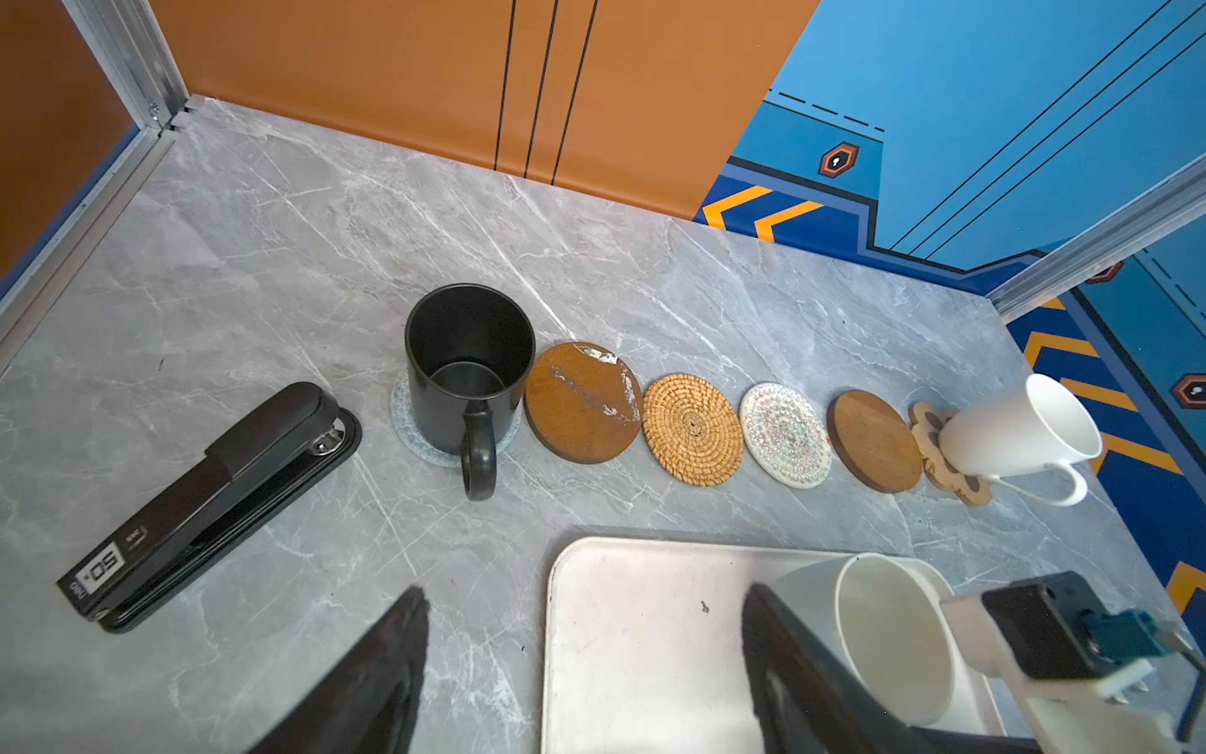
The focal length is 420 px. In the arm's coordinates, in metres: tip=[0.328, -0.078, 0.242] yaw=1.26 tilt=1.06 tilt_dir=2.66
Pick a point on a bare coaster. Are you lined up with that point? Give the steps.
Bare coaster: pixel (787, 433)
Spot straight below the gripper: (480, 644)
Offset right in the image ≈ 0.283 m
Offset up in the image ≈ 0.172 m
Image right, in the arm's axes = (cos(yaw), sin(yaw)) = (cos(1.26), sin(1.26)) = (0.306, 0.952)
Image up, in the arm's axes = (-sin(yaw), cos(yaw)) = (-0.952, 0.306)
Move = offset right × image right + offset up × image up = 0.283 × (0.306, 0.952) + 0.172 × (-0.952, 0.306) = (-0.077, 0.322) m
New position = tip + move = (0.328, -0.078) + (-0.077, 0.322) = (0.251, 0.244) m
Distance to move = √((-0.077)² + 0.322²) = 0.331 m
Lined up (within 0.02 m)? 0.331 ≥ 0.02, so no
